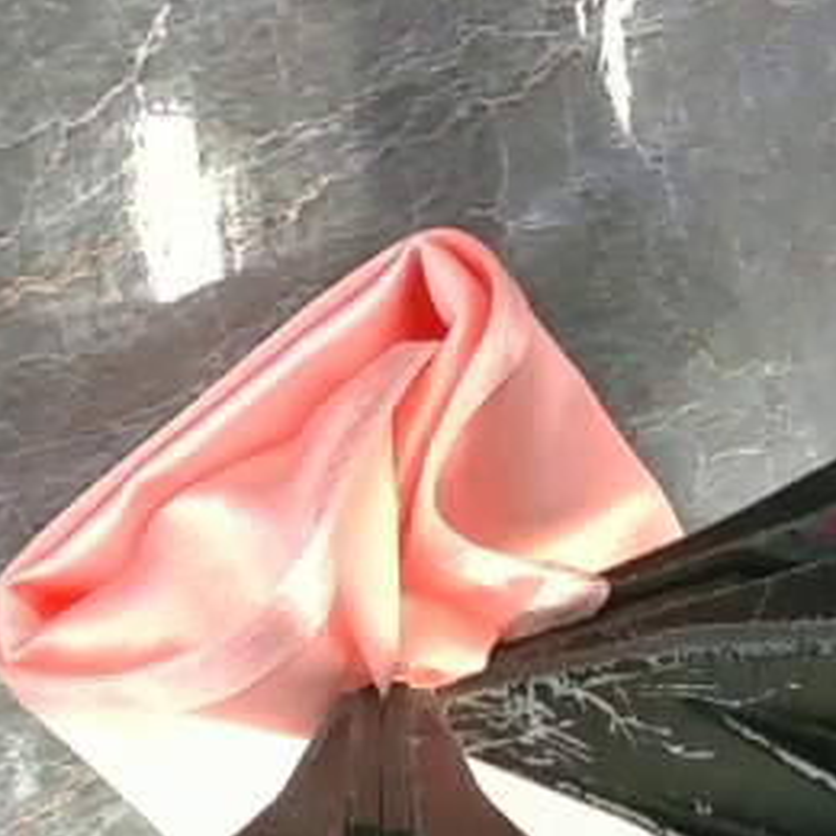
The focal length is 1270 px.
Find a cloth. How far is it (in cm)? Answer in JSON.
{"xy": [403, 493], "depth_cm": 15.0}
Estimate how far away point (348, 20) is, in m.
0.155
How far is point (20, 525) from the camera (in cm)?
16.3
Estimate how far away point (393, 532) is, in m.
0.148
